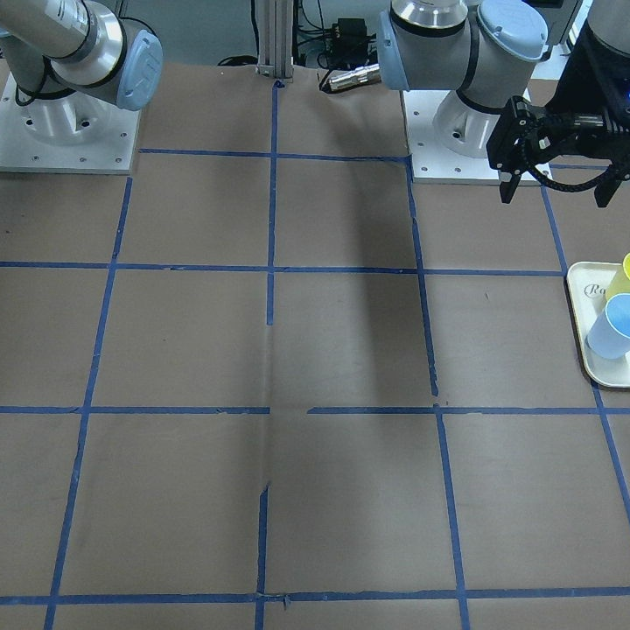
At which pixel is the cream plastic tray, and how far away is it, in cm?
(589, 283), 98.1 cm
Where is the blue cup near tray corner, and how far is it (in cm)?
(626, 319), 90.5 cm
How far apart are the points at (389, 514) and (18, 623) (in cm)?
45.9
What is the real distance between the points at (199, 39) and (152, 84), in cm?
150.5
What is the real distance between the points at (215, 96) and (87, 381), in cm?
60.4
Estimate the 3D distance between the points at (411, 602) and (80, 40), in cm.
82.4
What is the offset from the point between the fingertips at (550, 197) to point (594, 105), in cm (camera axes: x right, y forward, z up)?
-1.5, -12.5, 4.4
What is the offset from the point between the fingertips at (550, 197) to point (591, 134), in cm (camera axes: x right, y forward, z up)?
-3.7, -16.9, 0.9
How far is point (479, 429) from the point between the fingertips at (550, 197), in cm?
38.0
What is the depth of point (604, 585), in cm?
75.7
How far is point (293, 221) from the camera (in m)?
1.02
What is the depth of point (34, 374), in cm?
86.3
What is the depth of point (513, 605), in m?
0.74
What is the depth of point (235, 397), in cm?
85.9
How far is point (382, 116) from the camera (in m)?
1.15
